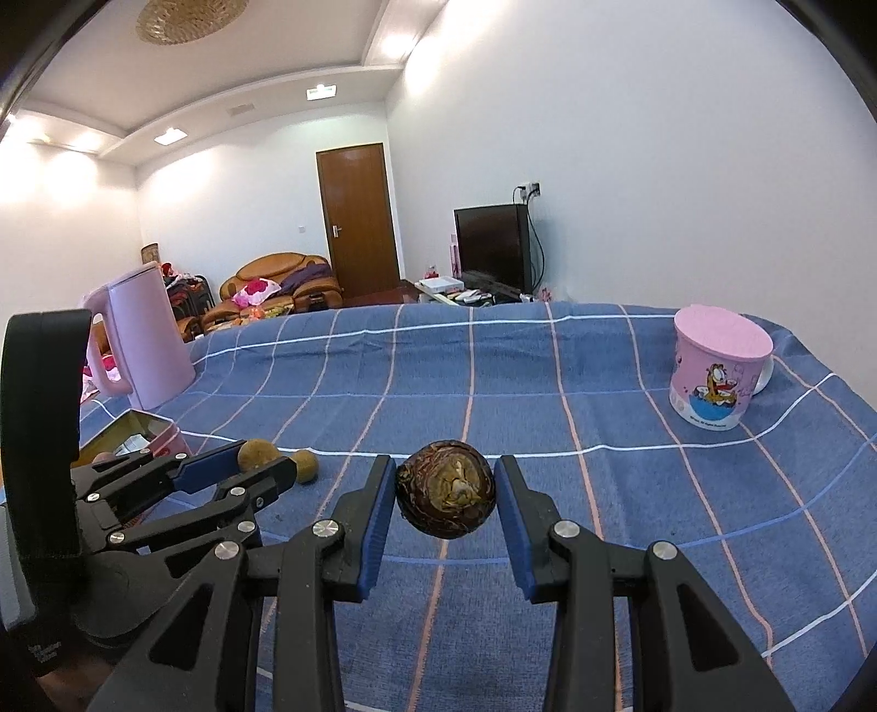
Operator: How wide should I open the fingers to get around the bigger dark mottled fruit?
Robot: Approx. 1.3in.
Operator: Which one is more distant from the lens: the bigger dark mottled fruit or the pink cartoon mug?
Robot: The pink cartoon mug.
